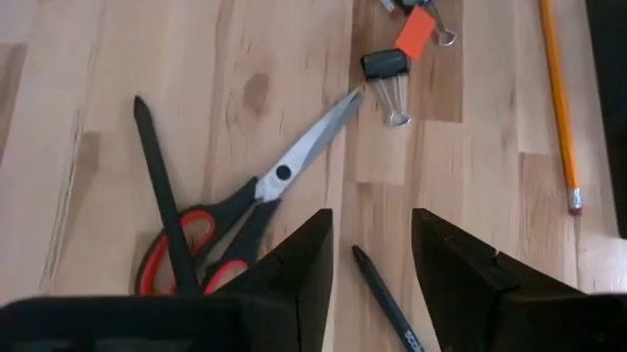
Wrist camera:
Q1. Suppose the orange pencil near (574, 197) stays put and the scissors near (196, 226) is blown toward it. Would the scissors near (196, 226) drift to the right in the photo?
A1. yes

Q2. If only the right half of the picture were blacked out, would the scissors near (196, 226) be mostly blacked out too?
A2. no

